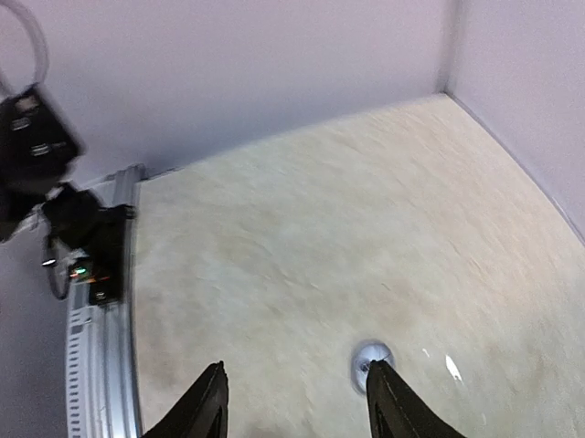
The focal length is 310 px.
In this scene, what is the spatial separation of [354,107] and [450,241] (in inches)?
14.72

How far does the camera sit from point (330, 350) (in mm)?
343

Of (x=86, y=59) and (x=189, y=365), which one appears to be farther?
(x=86, y=59)

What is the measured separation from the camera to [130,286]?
0.428 metres

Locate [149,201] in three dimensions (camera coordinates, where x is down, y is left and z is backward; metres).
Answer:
(-0.031, 0.266, -0.533)

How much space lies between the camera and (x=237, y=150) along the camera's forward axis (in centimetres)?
58.4

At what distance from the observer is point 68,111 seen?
0.460 metres

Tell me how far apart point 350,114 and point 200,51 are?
13.68 inches

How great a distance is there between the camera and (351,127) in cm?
58.4

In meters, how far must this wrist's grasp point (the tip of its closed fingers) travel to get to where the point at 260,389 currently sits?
0.276

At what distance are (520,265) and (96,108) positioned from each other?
757 millimetres

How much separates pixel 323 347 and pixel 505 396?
0.237 meters

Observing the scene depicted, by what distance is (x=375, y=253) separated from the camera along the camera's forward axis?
414 mm

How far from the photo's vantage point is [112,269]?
0.435m

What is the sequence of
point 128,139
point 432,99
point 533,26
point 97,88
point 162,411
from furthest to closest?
point 432,99 > point 128,139 > point 97,88 > point 533,26 > point 162,411

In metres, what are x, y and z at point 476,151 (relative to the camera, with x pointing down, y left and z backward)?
(-0.123, -0.342, -0.506)

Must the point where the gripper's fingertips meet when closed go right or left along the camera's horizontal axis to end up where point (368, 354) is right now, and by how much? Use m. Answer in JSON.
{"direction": "right", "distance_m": 0.080}

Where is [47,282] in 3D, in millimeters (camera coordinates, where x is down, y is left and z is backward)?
(121, 463, -449)

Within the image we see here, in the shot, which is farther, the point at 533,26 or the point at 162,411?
the point at 533,26

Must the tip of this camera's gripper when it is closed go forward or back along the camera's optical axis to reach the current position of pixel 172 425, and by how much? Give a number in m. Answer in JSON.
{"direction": "back", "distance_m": 0.036}

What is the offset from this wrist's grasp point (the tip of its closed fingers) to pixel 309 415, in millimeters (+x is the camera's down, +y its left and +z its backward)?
(167, -16, -205)

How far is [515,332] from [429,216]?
0.212 m

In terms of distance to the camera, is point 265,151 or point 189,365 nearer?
point 189,365

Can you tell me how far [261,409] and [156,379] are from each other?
0.144 meters

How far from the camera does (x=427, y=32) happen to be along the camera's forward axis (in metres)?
0.532

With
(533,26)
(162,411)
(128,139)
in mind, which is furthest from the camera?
(128,139)

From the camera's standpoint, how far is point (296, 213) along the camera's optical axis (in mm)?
471
